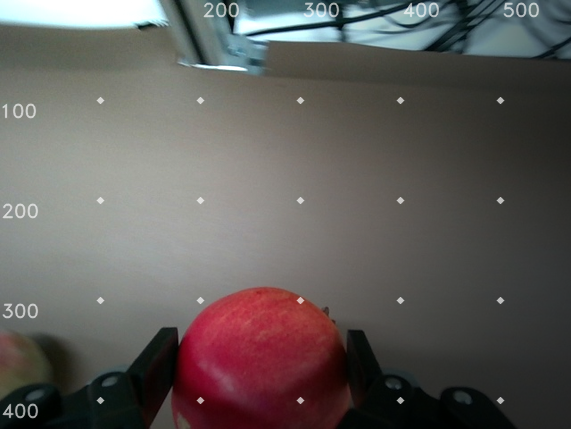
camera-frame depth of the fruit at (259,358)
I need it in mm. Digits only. 124
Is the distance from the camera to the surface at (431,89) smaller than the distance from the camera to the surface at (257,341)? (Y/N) N
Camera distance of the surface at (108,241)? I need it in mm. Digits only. 314
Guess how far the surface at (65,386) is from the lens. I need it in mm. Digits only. 285
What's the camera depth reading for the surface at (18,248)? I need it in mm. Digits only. 317
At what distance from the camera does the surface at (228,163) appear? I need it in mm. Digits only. 327
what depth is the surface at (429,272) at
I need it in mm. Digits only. 291
